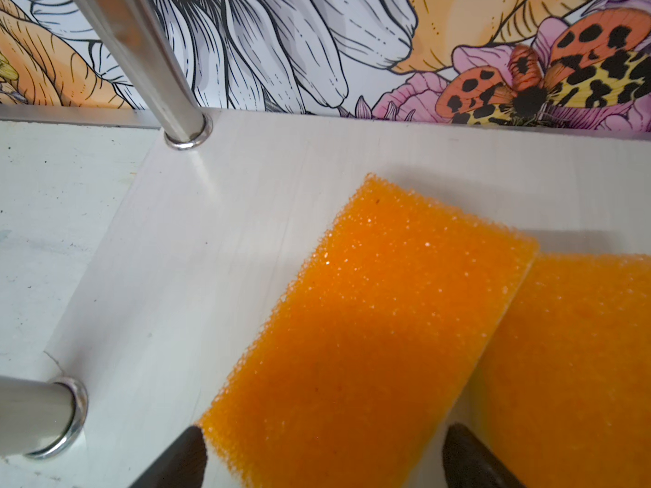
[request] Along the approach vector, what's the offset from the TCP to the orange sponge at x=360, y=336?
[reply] 24 mm
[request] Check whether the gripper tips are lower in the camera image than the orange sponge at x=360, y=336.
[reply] Yes
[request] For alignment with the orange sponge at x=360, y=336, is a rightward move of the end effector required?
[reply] Yes
